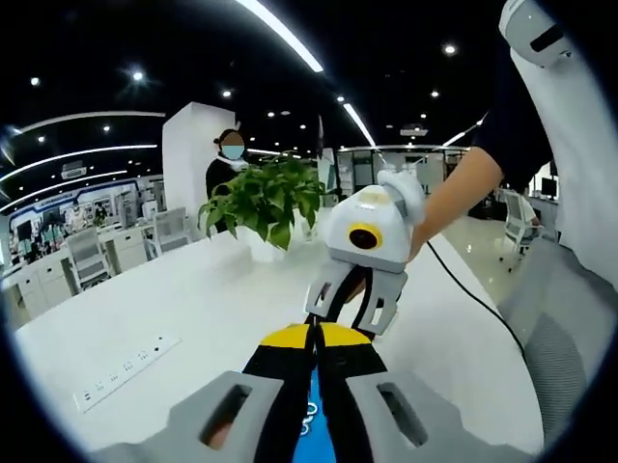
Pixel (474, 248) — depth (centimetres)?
264 cm
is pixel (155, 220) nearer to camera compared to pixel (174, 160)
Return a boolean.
true
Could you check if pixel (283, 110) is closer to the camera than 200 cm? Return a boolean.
false
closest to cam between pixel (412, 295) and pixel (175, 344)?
pixel (175, 344)
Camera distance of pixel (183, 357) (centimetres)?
24 cm
